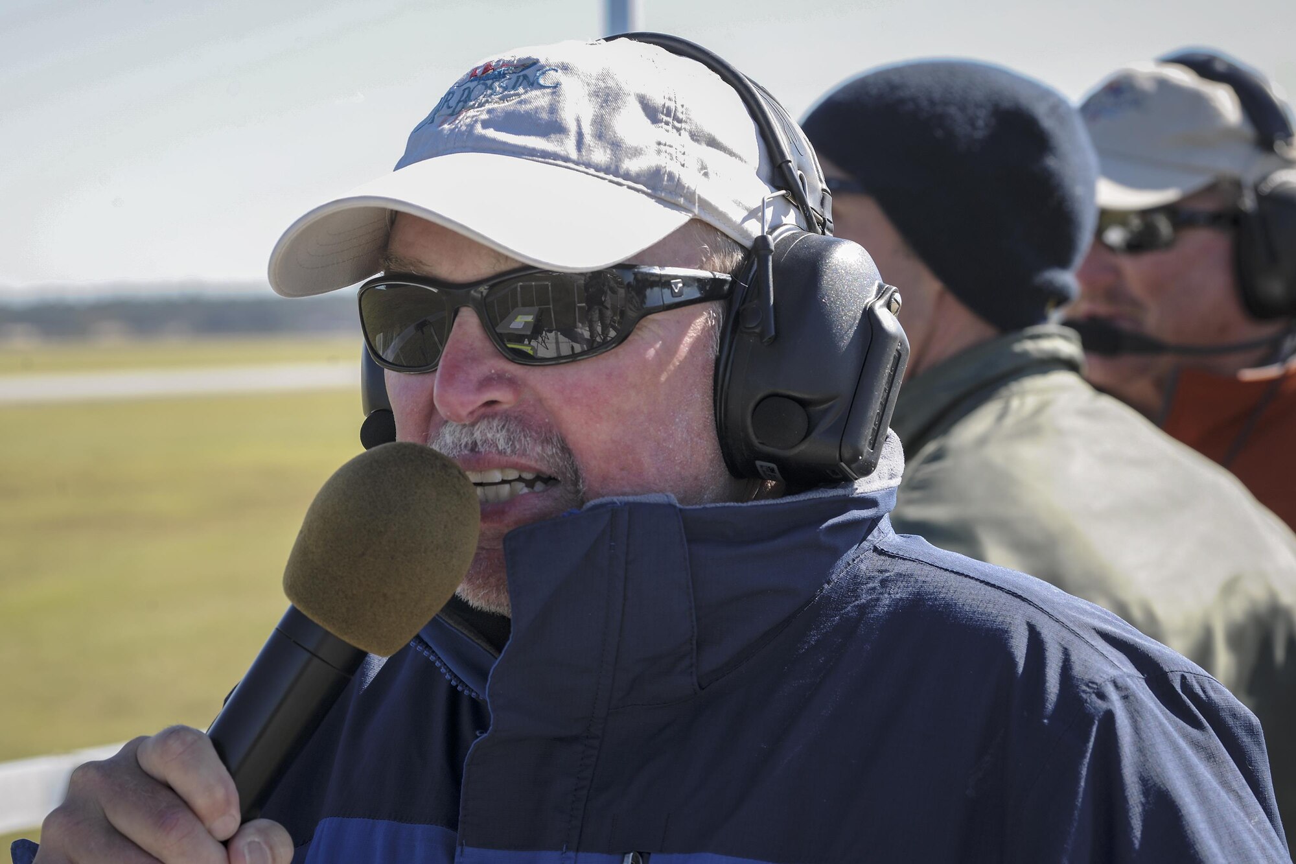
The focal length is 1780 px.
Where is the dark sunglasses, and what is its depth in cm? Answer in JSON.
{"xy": [525, 312], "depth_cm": 75.3}
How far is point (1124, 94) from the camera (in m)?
1.602
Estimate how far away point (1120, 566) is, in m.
0.976
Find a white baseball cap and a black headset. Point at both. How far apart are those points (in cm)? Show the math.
White baseball cap: pixel (553, 168), depth ≈ 75.0 cm
Black headset: pixel (780, 328), depth ≈ 75.3 cm
Difference across the image ≈ 11.7 cm
Depth difference = 75.3 − 75.0 = 0.3 cm
Total distance = √(difference across the image² + depth difference²) = √(11.7² + 0.3²) = 11.7 cm
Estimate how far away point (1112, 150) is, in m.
1.581
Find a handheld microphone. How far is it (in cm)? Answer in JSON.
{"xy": [347, 601], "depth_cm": 64.8}
